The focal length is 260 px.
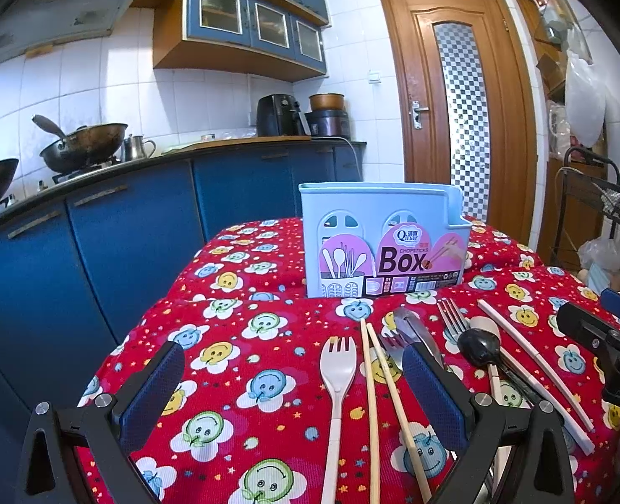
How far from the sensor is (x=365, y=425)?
0.412ft

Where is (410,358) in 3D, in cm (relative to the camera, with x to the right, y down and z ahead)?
(4.4, 4.6, 10.0)

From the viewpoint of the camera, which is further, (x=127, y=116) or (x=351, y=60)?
(x=351, y=60)

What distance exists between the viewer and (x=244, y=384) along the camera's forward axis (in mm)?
162

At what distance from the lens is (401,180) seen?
156.5 centimetres

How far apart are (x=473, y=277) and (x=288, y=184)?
0.879 m

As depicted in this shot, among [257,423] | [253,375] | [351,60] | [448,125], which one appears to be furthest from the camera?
[351,60]

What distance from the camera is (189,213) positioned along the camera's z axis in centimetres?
70.0

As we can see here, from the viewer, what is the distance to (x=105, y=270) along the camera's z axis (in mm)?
501

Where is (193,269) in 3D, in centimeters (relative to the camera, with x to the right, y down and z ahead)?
(-16.6, 2.3, 34.3)

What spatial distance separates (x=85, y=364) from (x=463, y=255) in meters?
0.842

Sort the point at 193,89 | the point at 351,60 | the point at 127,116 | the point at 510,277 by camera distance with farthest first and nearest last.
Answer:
1. the point at 351,60
2. the point at 193,89
3. the point at 127,116
4. the point at 510,277

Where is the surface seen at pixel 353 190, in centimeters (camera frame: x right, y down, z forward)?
(3.9, -5.6, 22.6)

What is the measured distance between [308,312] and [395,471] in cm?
16.5

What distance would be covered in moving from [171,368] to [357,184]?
0.256 m

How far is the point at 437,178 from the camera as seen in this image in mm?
1412

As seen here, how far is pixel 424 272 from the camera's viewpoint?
0.840ft

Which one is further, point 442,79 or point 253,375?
point 442,79

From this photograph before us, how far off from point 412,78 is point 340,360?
66.38 inches

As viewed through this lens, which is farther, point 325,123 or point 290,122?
point 325,123

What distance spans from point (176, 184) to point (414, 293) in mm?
665

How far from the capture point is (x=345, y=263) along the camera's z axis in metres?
0.248

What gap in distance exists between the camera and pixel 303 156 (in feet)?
3.651
